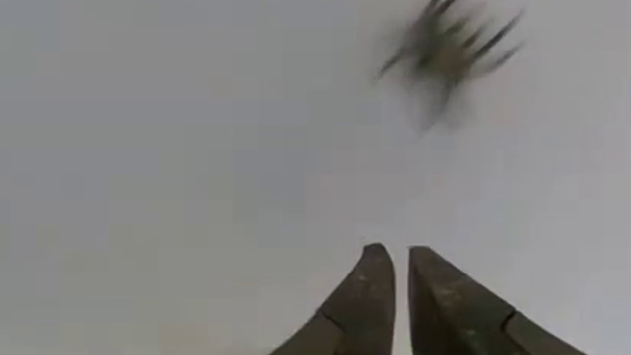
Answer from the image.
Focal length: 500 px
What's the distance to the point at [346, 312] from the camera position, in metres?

0.073

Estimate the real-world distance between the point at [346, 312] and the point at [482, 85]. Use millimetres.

81

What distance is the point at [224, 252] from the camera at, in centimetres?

12.7

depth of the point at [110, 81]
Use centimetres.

11.5

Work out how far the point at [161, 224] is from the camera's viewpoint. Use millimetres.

123

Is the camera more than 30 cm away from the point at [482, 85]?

No.

